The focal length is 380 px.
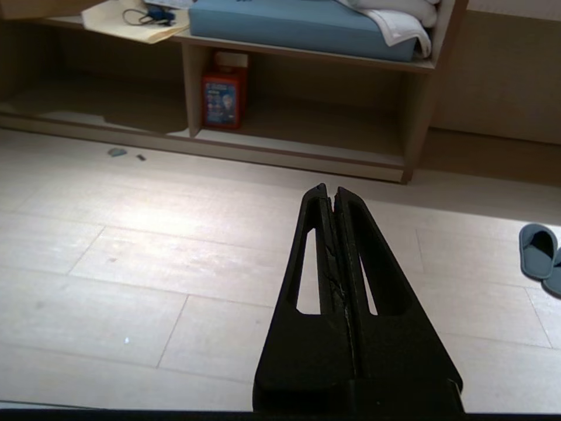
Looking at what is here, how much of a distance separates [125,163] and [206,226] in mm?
453

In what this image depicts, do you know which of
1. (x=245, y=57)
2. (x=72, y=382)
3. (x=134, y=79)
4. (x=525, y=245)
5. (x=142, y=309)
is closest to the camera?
(x=72, y=382)

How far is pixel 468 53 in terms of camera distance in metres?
1.538

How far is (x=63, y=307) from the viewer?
2.939 ft

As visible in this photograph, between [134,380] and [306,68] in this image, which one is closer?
[134,380]

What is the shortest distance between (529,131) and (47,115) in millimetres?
2060

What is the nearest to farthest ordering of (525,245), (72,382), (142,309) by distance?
(72,382) → (142,309) → (525,245)

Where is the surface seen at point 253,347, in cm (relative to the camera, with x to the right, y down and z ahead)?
(-5.8, 30.2, 83.3)

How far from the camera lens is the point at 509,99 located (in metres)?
1.615

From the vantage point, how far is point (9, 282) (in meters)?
0.941

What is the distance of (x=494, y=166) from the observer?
59.63 inches

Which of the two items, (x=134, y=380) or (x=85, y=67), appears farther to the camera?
(x=85, y=67)

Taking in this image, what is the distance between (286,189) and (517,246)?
769 mm

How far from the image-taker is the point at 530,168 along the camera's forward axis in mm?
1518

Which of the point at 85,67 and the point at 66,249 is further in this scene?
the point at 85,67

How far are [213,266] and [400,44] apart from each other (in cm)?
85.5

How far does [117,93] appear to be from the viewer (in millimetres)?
1649

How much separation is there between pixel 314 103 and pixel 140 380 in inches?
51.80

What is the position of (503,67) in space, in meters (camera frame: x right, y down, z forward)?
(0.957, -0.613, 1.546)

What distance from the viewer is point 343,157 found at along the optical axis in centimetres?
136.7

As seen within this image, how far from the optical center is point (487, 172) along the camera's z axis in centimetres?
147.1

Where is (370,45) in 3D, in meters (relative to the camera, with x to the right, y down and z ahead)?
(0.277, -0.507, 1.136)

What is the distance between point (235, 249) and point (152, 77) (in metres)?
1.128
